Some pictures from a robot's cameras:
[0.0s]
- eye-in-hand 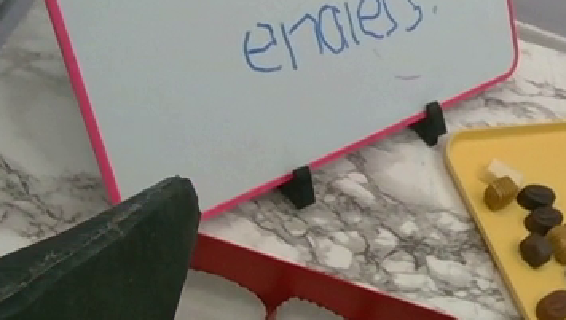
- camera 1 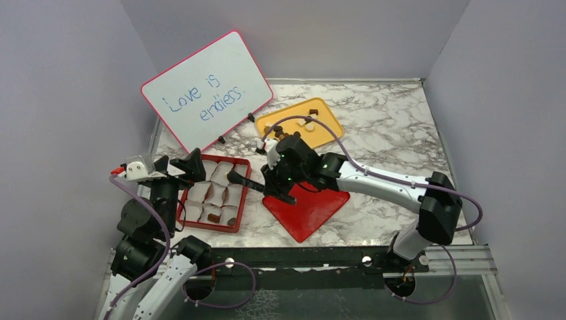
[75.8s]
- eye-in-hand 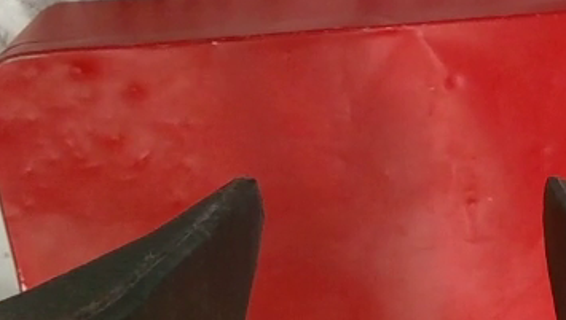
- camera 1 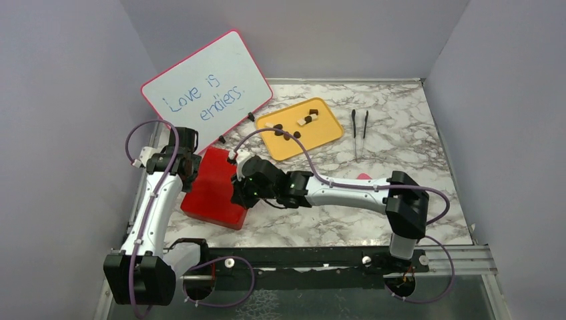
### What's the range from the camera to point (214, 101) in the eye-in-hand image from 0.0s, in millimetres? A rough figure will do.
502 mm

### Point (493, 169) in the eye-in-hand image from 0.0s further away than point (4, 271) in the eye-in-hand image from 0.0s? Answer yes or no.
yes

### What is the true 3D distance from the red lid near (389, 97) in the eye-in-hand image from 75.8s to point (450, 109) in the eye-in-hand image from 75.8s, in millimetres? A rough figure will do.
21 mm

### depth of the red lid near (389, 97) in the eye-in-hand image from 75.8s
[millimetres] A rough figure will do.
210 mm

